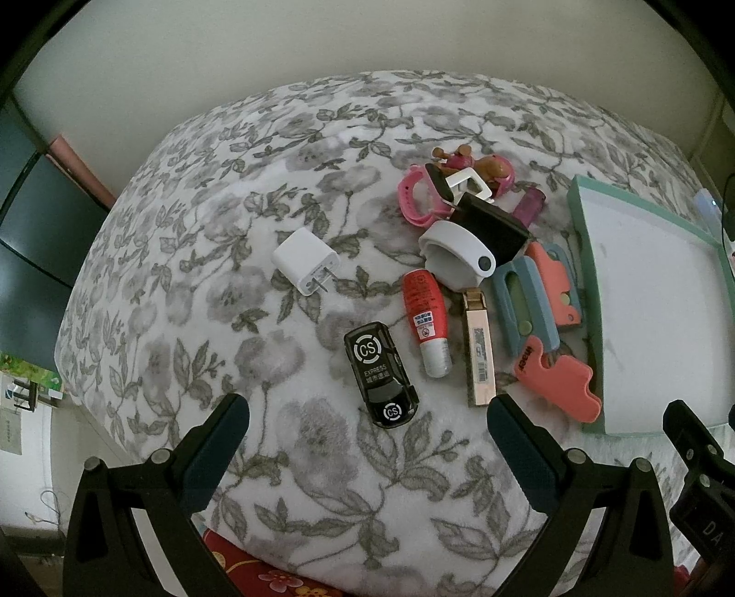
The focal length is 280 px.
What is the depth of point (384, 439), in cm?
17.8
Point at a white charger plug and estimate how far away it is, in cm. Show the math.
Location: (302, 257)
Edge pixels: (290, 281), (326, 245)
Apparent span = √((326 − 290)² + (281 − 245)²) = 51 px
Physical span ≈ 3.9 cm
Distance = focal length × physical span ÷ apparent span = 280 × 3.9 ÷ 51 = 21.4 cm
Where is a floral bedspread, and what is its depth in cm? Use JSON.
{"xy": [182, 313], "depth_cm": 25.1}
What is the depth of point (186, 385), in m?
0.221
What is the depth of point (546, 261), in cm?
17.7
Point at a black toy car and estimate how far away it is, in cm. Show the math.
Location: (389, 394)
Edge pixels: (361, 326), (401, 424)
Apparent span = √((401 − 361)² + (424 − 326)²) = 106 px
Physical span ≈ 6.8 cm
Distance = focal length × physical span ÷ apparent span = 280 × 6.8 ÷ 106 = 18.0 cm
